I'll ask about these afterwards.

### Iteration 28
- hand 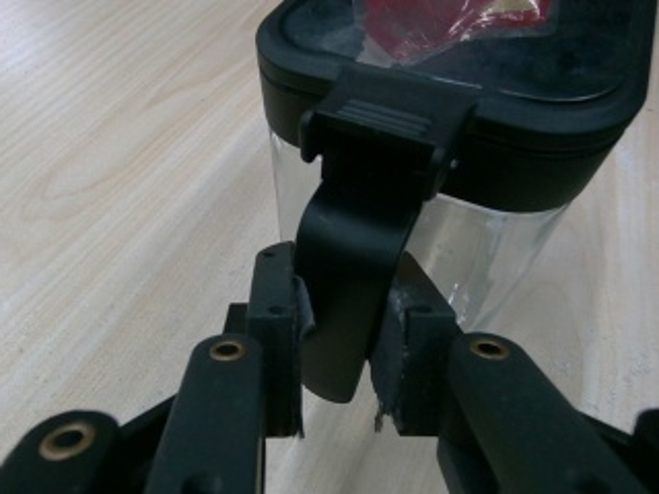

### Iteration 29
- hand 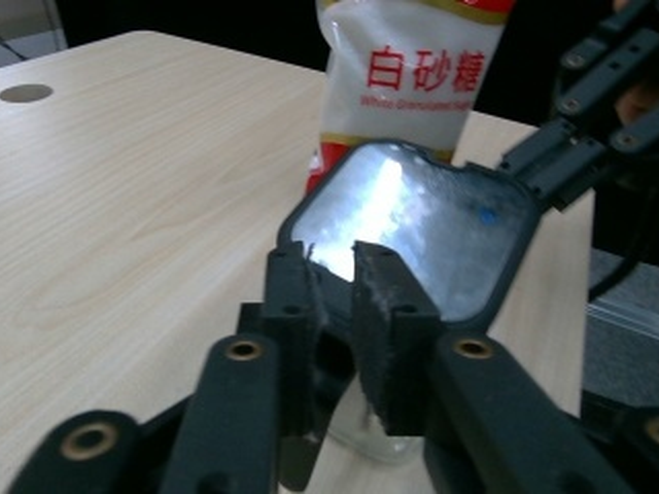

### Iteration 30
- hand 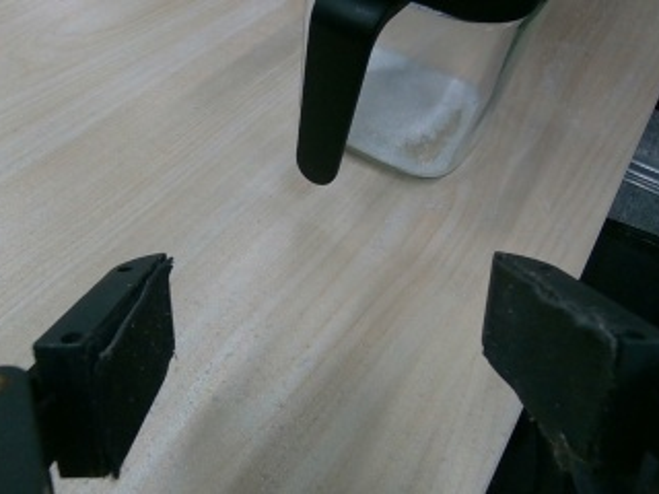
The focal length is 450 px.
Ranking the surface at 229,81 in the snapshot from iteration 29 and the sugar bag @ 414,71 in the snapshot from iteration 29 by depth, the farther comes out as the surface at 229,81 in the snapshot from iteration 29.
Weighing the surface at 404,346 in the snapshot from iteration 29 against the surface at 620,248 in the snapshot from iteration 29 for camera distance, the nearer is the surface at 404,346 in the snapshot from iteration 29.
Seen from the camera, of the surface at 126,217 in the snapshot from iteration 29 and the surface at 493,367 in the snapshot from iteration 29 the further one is the surface at 126,217 in the snapshot from iteration 29.
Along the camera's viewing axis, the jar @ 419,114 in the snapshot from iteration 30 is 0.165 metres out.
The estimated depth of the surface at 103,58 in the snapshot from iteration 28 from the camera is 0.247 metres.
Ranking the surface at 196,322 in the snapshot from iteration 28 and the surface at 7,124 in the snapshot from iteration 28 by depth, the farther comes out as the surface at 7,124 in the snapshot from iteration 28.
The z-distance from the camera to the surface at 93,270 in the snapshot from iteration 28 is 0.162 metres.
